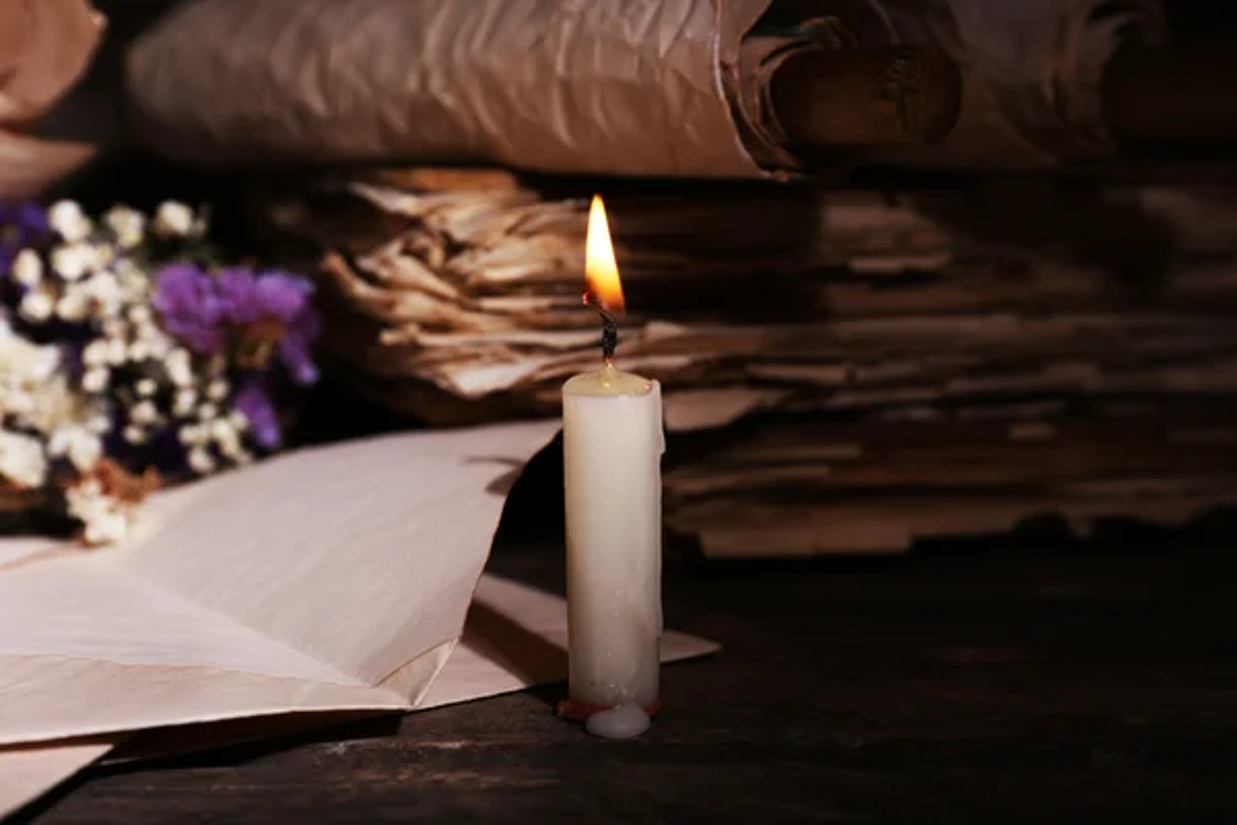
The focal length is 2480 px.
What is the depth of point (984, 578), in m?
0.65
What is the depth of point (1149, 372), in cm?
68.3
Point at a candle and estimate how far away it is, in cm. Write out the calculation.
Location: (613, 516)
Edge pixels: (596, 199), (617, 727)
Size in pixels = √((617 − 596)² + (727 − 199)²) = 528 px
Physical size ≈ 11.5 cm
Distance = focal length × physical size ÷ size in pixels = 2480 × 11.5 ÷ 528 = 54.0 cm
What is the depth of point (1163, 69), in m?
0.63
